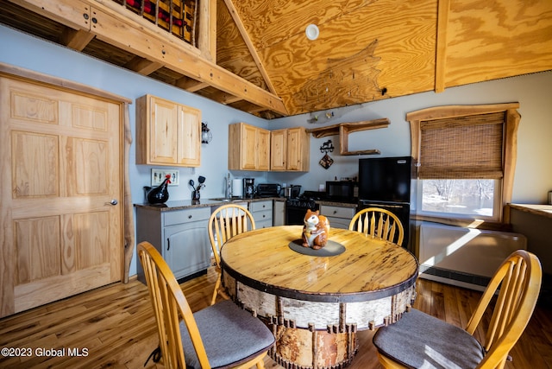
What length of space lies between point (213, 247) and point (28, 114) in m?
2.00

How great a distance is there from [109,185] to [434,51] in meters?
3.99

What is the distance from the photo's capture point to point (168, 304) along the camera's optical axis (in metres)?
0.81

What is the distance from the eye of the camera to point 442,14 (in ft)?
7.73

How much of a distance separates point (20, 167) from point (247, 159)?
2.57 meters

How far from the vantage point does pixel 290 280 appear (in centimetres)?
100

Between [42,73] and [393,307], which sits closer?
[393,307]

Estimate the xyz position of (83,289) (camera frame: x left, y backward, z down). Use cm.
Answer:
(197, -234, 107)

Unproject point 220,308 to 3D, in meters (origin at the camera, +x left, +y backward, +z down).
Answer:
(0.31, -1.29, 0.70)

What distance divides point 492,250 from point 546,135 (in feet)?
4.45

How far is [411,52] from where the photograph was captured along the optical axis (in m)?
2.76

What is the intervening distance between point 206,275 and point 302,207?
1645mm

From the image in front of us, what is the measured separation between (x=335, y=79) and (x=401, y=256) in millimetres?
2887

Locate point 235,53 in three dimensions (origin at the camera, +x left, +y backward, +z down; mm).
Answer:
(624, -3564, -2041)

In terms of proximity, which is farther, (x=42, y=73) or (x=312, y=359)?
(x=42, y=73)

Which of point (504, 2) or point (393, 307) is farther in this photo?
point (504, 2)

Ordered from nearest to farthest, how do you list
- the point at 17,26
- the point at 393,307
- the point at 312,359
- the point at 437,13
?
the point at 393,307
the point at 312,359
the point at 17,26
the point at 437,13

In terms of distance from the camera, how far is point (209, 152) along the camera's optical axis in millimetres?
3596

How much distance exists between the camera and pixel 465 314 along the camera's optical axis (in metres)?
2.07

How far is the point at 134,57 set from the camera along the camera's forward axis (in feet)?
7.98

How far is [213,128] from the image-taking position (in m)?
3.64

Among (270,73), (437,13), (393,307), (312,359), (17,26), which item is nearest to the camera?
(393,307)

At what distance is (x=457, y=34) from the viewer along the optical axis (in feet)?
8.12
